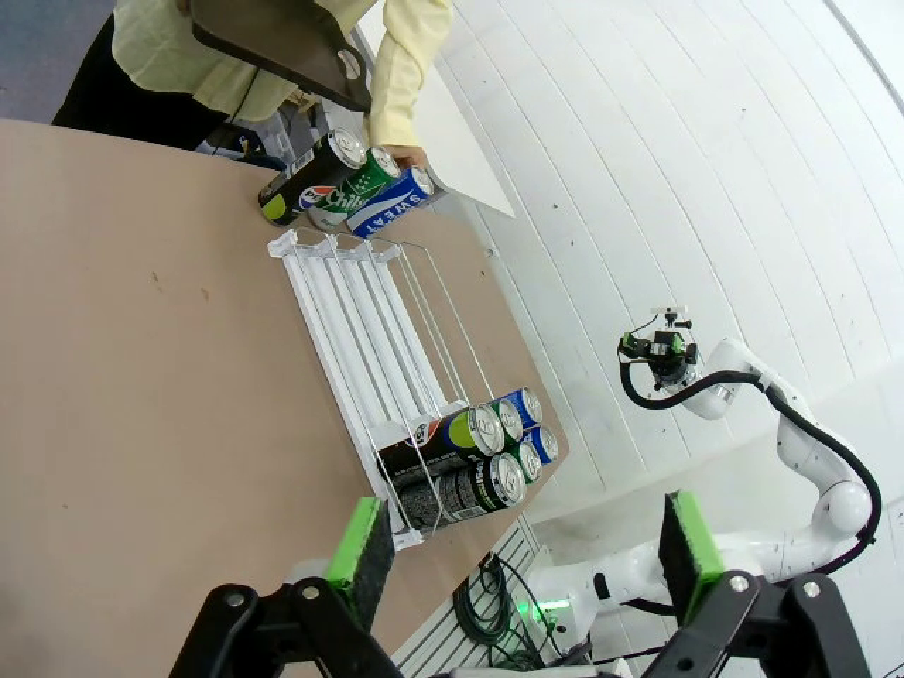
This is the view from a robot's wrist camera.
Prompt: Determine the length of the dark-labelled can at (485, 488). (Unit: mm) Roughly is fine.
Response: 135

